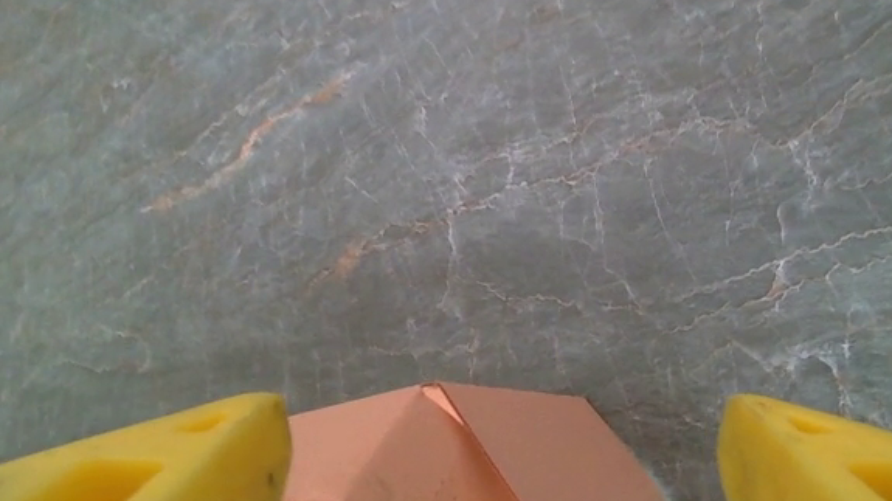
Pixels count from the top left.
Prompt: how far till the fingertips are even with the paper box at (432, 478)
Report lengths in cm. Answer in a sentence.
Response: Along the tool axis, the paper box at (432, 478) sits beyond the tool tip by 2.2 cm.

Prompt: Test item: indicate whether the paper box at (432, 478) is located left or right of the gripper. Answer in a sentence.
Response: In this image, the paper box at (432, 478) sits on the gripper's left.

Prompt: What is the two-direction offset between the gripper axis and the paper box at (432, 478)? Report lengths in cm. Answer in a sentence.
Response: The gripper should go 1.6 cm to the left and 4.0 cm down.

